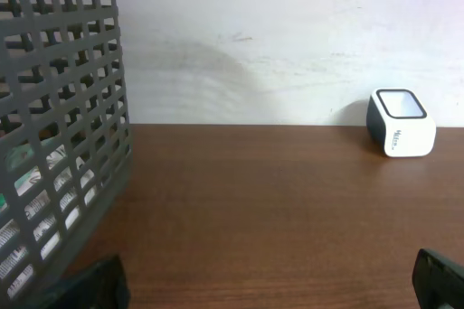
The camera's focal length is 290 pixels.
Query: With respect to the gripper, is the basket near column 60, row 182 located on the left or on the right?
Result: Relative to my fingers, the basket near column 60, row 182 is on my left.
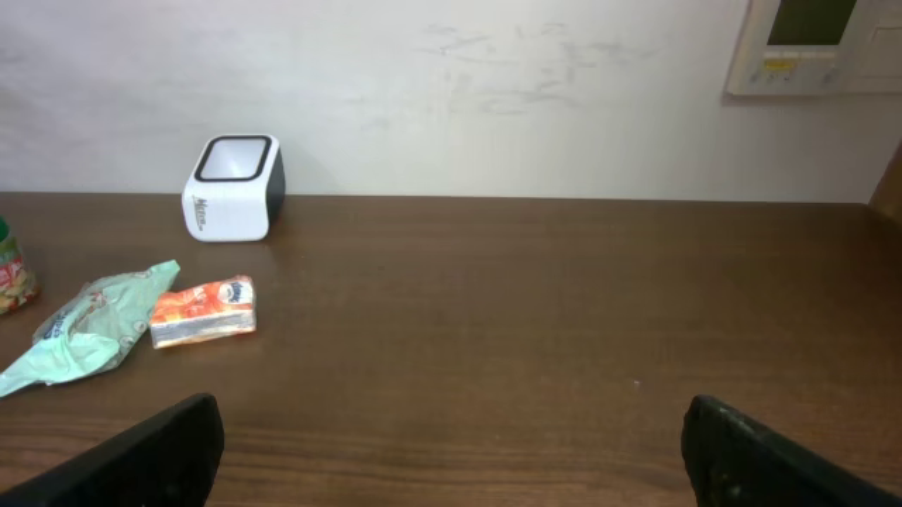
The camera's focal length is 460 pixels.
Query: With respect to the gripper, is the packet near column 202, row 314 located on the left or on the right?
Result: Relative to my fingers, the packet near column 202, row 314 is on my left.
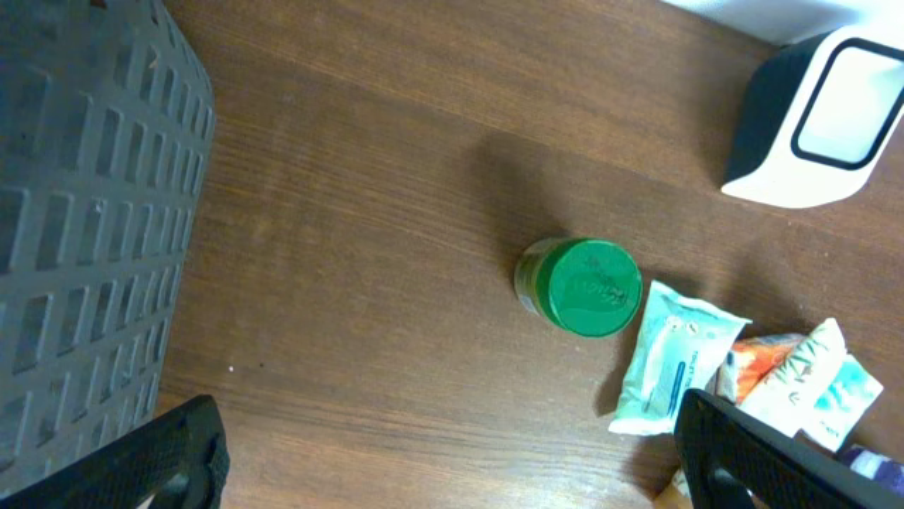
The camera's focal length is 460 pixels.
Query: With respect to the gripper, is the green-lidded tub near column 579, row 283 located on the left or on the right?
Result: Relative to my fingers, the green-lidded tub near column 579, row 283 is on my right.
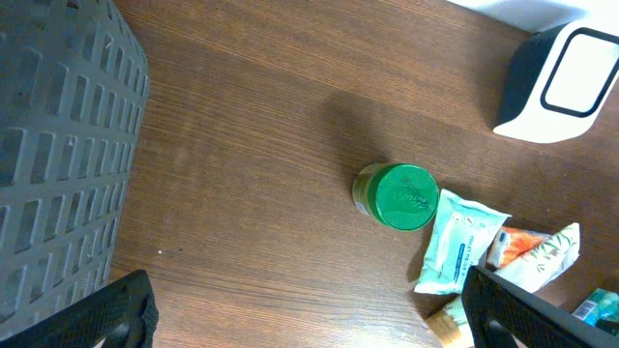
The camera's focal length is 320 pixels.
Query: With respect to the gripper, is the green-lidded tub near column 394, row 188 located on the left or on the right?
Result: Relative to my fingers, the green-lidded tub near column 394, row 188 is on my right.
